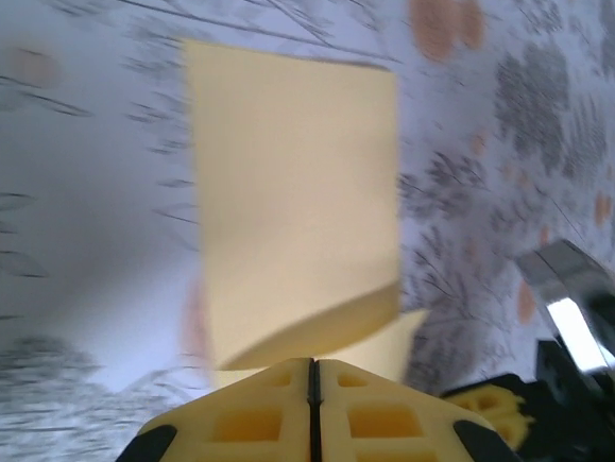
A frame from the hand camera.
the sheet at (293, 184) vs the spot at pixel (191, 10) nearer: the spot at pixel (191, 10)
the spot at pixel (43, 17) vs the spot at pixel (151, 353) nearer: the spot at pixel (43, 17)
the spot at pixel (220, 198) vs the spot at pixel (455, 426) nearer: the spot at pixel (455, 426)
the spot at pixel (601, 232) vs the spot at pixel (245, 352) nearer: the spot at pixel (245, 352)
the sheet at (293, 184) / the spot at pixel (245, 352) distance: 6.0 centimetres
true distance the spot at pixel (191, 10) to the spot at pixel (151, 353): 9.9 centimetres
